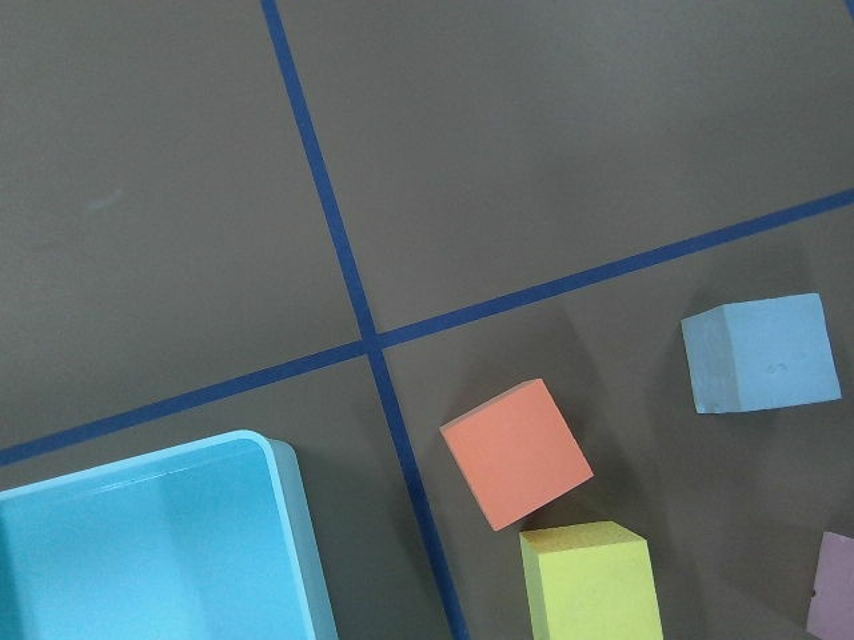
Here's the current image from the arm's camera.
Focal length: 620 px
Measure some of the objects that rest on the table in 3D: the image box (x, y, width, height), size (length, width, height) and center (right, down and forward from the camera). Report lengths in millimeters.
light blue block: [682, 293, 159, 120], [61, 60, 60], [197, 22, 377] mm

